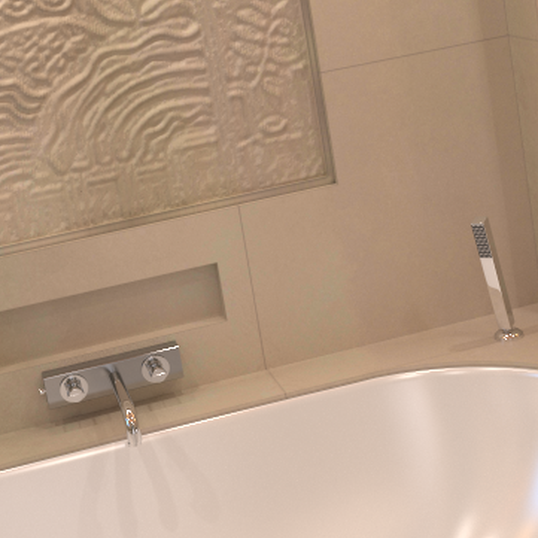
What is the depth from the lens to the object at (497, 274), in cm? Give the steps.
Edges: (475, 221), (510, 340)
Actual size parallel to the image plane ≈ 25.3 cm
Size in pixels = √((510 − 475)² + (340 − 221)²) = 124 px
Focal length ≈ 1320 px
Distance = focal length × actual size / size in pixels = 1320 × 25.3 / 124 = 269.3 cm
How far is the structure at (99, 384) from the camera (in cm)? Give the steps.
Edges: (41, 392), (181, 359)
Actual size parallel to the image plane ≈ 28.2 cm
Size in pixels = √((181 − 41)² + (392 − 359)²) = 144 px
Distance = focal length × actual size / size in pixels = 1320 × 28.2 / 144 = 258.5 cm
